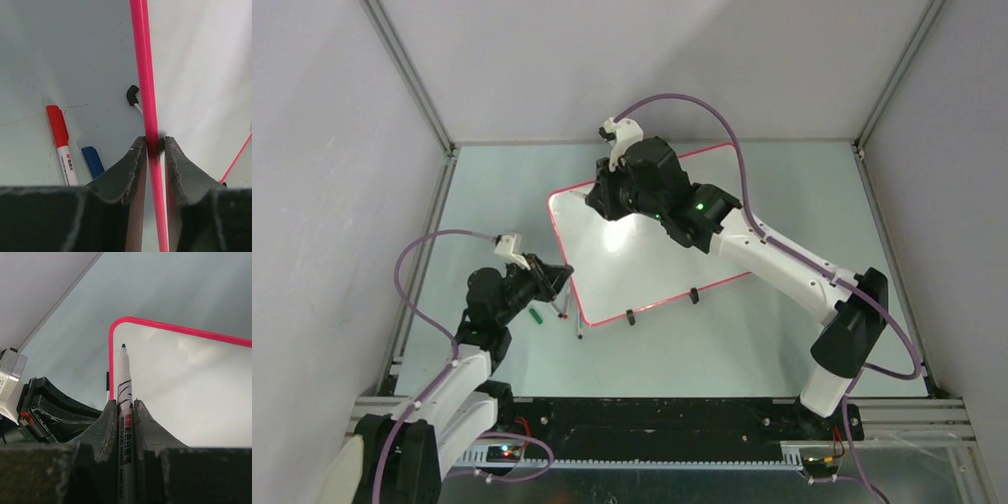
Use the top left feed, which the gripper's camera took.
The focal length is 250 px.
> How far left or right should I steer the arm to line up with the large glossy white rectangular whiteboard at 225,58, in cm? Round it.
right: 5 cm
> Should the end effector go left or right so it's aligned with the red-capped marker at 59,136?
left
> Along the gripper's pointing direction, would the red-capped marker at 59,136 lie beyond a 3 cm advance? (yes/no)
yes
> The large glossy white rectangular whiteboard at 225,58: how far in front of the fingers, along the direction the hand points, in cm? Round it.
8 cm
